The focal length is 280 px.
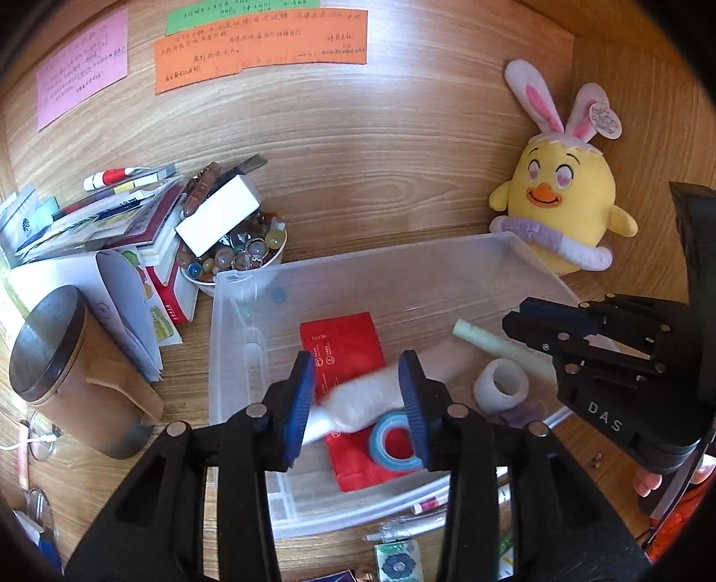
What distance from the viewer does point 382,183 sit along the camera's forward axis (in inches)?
11.93

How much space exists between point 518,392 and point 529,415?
2.1cm

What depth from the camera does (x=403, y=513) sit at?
0.423 ft

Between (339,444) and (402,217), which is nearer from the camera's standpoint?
(339,444)

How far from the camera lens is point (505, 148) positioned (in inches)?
11.93

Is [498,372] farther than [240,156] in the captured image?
No

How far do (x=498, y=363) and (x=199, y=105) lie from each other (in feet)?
1.125

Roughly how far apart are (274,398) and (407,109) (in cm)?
29.5

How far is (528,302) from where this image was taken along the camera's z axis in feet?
0.519

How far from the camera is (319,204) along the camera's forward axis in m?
0.299

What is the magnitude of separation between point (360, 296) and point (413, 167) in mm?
181

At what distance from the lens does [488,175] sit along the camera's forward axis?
32.9cm

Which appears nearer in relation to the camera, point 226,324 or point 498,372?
point 226,324

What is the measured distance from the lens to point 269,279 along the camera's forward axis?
18.5 cm

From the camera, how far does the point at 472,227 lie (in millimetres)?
375

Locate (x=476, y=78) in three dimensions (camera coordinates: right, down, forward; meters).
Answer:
(0.139, -0.248, 0.229)

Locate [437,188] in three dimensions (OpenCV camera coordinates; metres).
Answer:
(0.102, -0.130, 0.327)
